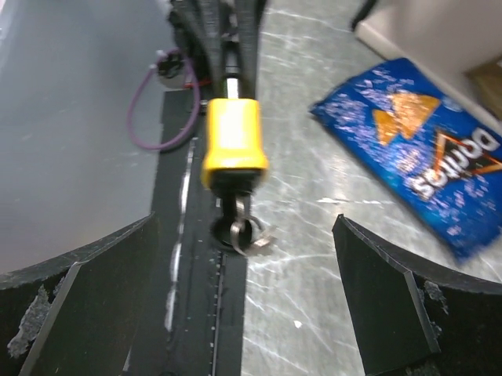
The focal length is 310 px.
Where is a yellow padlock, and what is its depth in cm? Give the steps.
Pixel: (236, 162)
Edge pixels: (234, 194), (237, 98)
Apparent size = sqrt((237 - 234)^2 + (194 - 98)^2) = 96 px
True size: about 4.4 cm
Distance from the camera = focal length * true size / apparent size = 310 * 4.4 / 96 = 14.2 cm
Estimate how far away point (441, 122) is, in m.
0.435
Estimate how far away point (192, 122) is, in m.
0.515
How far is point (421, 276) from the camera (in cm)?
7.8
